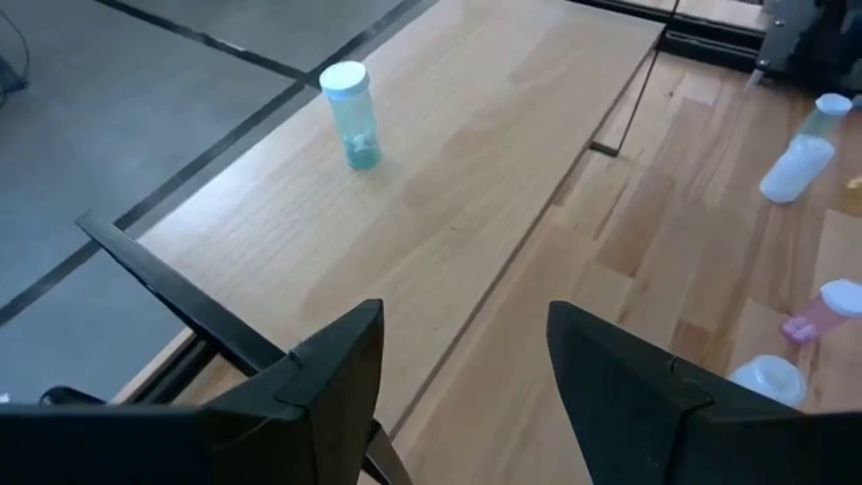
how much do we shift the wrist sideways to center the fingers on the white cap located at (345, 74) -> left 6.0 centimetres
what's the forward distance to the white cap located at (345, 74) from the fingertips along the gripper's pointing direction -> 16.2 centimetres
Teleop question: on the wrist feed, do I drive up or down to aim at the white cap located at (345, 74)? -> up
